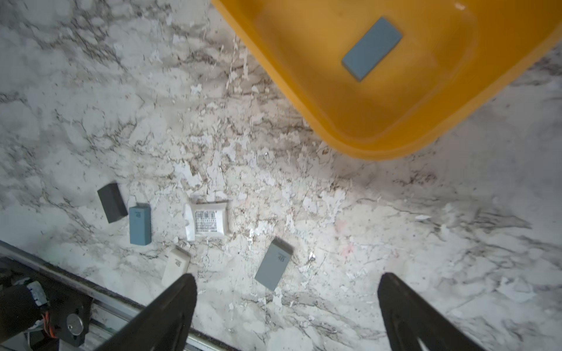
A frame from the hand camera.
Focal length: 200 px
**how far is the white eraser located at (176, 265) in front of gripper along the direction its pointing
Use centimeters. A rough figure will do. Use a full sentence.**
Only counting the approach direction, the white eraser located at (176, 265) is forward of the fingertip plane by 10 centimeters.

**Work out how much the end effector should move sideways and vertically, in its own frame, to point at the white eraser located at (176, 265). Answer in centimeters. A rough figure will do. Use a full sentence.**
The sideways and vertical offset from the gripper's axis to the white eraser located at (176, 265) is 13 centimeters to the left and 11 centimeters down.

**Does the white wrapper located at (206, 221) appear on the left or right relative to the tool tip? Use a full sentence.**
To center on the white wrapper located at (206, 221), the arm must translate left.

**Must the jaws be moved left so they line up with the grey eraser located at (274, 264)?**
yes

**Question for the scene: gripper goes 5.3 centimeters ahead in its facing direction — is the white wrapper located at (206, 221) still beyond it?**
yes

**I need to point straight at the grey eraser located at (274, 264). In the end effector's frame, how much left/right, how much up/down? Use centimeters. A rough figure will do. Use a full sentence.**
In the tool frame, pointing the fingers straight at the grey eraser located at (274, 264) calls for a shift of 1 centimeter to the left and 8 centimeters down.

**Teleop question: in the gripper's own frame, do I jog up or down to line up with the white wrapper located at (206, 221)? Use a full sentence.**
In the end effector's frame, pointing straight at the white wrapper located at (206, 221) requires the gripper to move down.

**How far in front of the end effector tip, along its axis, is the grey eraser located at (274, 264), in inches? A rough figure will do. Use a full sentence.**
The grey eraser located at (274, 264) lies ahead of the gripper tips, along the gripper axis, by 3 inches.

